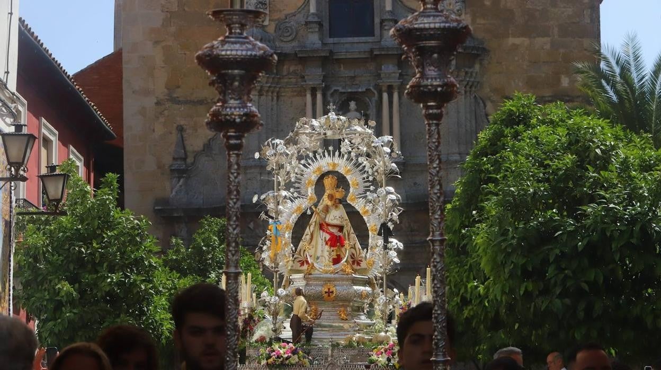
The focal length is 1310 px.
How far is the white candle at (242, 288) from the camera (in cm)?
1856.2
